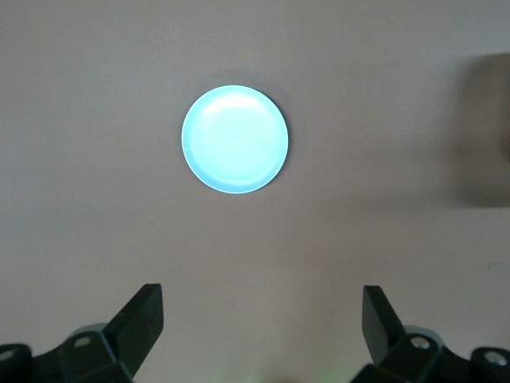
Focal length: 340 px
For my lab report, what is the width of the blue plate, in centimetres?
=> approximately 18.4 cm
